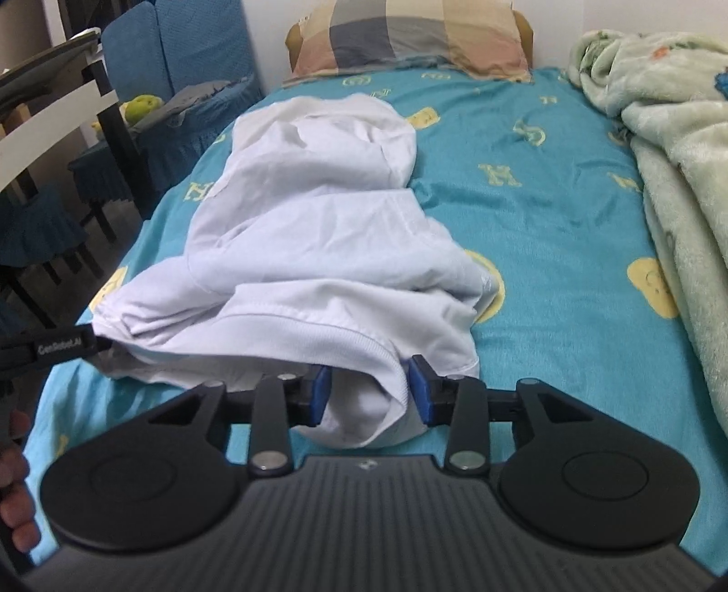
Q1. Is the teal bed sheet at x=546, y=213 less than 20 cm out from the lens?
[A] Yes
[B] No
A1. [B] No

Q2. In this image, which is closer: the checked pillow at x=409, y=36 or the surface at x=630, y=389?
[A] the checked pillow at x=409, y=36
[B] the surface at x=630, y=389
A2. [B] the surface at x=630, y=389

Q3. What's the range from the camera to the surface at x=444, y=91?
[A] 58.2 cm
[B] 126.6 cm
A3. [A] 58.2 cm

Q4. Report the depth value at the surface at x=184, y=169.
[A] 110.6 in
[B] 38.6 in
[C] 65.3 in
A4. [B] 38.6 in

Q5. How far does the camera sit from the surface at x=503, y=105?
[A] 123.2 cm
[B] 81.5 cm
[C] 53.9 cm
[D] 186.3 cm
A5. [C] 53.9 cm

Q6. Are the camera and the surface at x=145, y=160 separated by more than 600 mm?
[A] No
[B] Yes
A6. [B] Yes

